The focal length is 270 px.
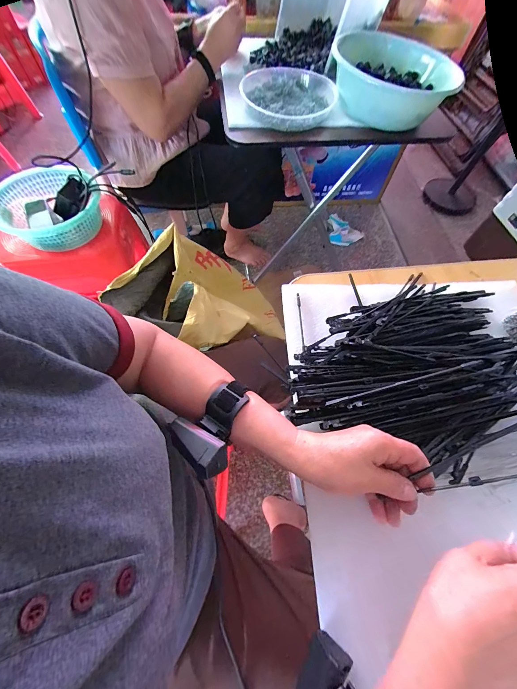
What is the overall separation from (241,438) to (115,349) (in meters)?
0.150

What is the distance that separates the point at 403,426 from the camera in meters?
0.288

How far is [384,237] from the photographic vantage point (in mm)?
1470

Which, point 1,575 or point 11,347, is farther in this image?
point 11,347

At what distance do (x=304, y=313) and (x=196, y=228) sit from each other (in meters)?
1.207

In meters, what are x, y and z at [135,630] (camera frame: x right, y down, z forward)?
(-0.074, 0.174, 0.162)

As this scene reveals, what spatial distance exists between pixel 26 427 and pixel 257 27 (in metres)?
1.326

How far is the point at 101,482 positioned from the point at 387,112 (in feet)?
2.872

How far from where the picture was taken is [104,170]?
2.184 feet

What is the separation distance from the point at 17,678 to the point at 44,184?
0.940 metres

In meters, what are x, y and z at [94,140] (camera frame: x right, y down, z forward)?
(-0.481, -0.597, 0.791)

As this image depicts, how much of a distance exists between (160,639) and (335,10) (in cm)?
140.5

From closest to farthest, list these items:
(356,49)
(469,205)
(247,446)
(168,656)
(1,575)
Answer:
(1,575) < (168,656) < (247,446) < (356,49) < (469,205)

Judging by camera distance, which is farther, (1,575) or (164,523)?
(164,523)

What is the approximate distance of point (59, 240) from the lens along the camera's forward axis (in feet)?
2.112

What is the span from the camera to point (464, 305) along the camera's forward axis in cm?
39.5

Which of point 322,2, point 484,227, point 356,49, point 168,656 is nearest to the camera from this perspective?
point 168,656

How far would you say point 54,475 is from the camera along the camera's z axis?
151 millimetres

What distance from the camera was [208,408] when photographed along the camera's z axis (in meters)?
0.284

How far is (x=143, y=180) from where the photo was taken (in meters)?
0.809

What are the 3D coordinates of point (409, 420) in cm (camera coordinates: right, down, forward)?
(16.3, 8.2, 28.9)

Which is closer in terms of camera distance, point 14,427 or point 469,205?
point 14,427

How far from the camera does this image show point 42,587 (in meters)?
0.138
